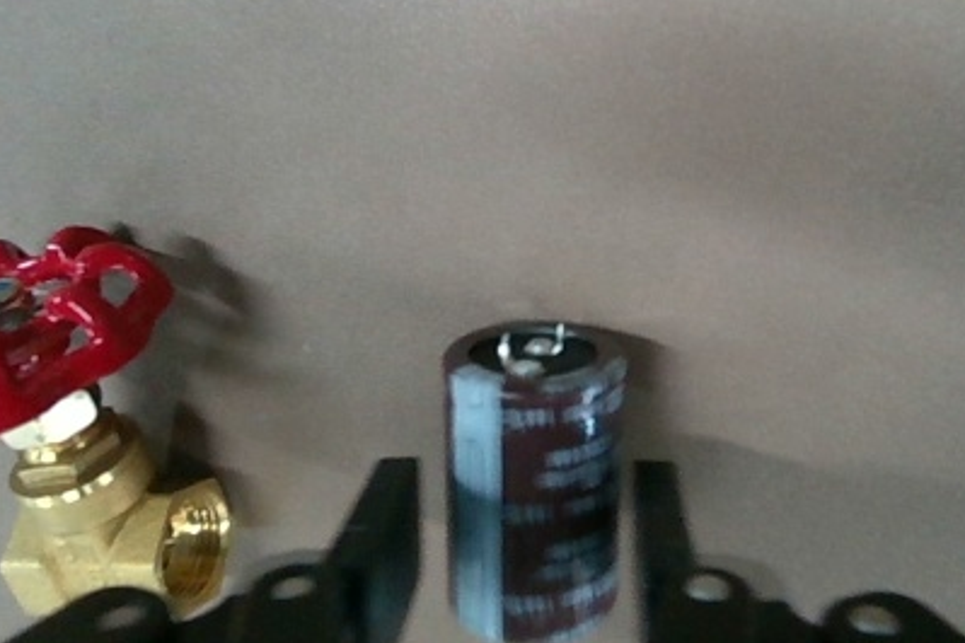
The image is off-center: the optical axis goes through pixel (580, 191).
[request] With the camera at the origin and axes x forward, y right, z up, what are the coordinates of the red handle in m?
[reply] (0.150, -0.086, -0.023)
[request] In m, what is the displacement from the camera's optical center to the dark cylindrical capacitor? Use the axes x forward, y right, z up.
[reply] (0.142, -0.007, -0.030)
